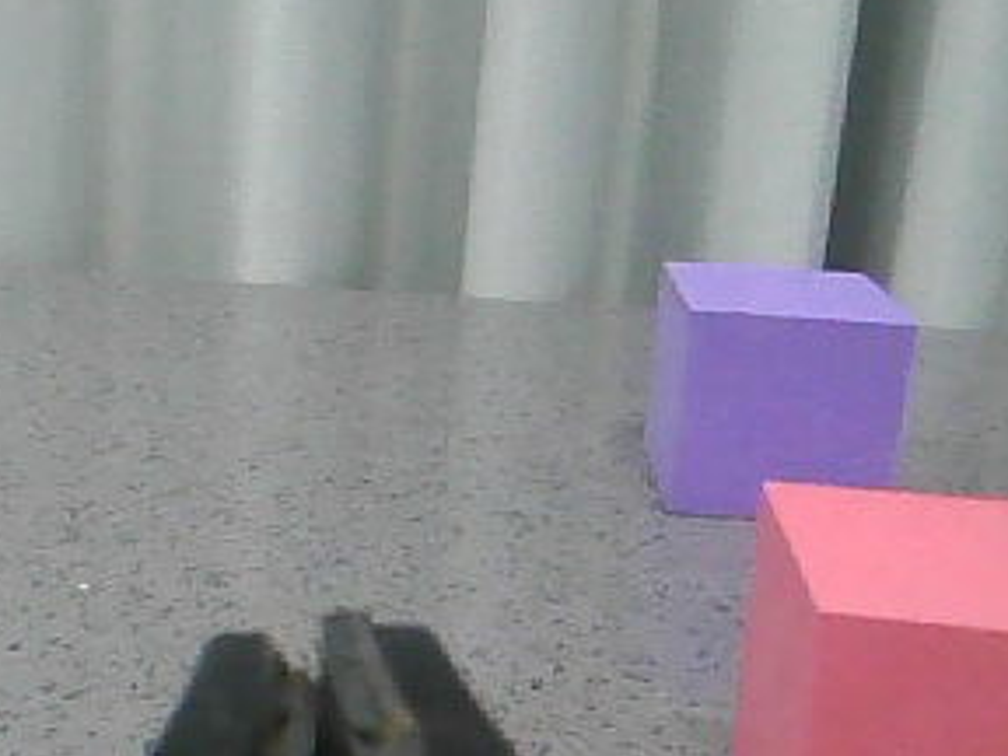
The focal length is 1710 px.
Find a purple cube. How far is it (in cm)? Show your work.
Pixel: (778, 376)
Endpoints: (651, 383), (905, 404)
Size in the image = √((905 - 651)² + (404 - 383)²) = 255 px
Physical size ≈ 7.0 cm
Depth = focal length × physical size / size in the image = 1710 × 7.0 / 255 = 46.9 cm
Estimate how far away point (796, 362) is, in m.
0.469
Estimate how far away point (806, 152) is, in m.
0.696
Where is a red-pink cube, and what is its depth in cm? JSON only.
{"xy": [974, 684], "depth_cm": 27.7}
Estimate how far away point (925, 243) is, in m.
0.708
